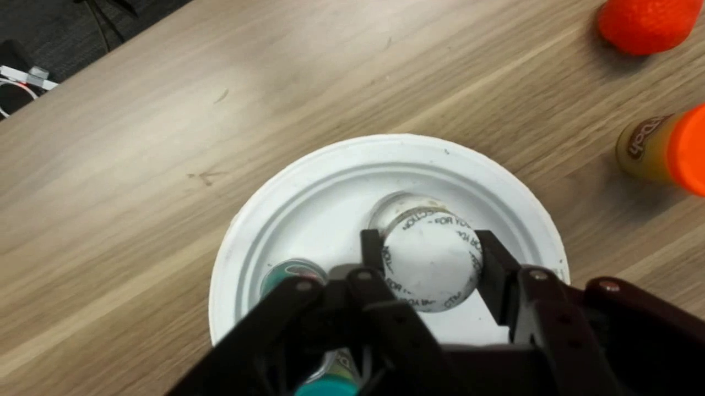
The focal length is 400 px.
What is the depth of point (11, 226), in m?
0.25
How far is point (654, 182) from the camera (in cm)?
23.4
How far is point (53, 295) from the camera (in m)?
0.25
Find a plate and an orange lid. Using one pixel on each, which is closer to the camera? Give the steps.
Plate: at (302, 219), depth ≈ 24.8 cm
Orange lid: at (686, 142), depth ≈ 20.1 cm
Depths: 20.1 < 24.8
Answer: orange lid
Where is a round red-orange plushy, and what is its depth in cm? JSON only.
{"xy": [645, 25], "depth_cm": 21.1}
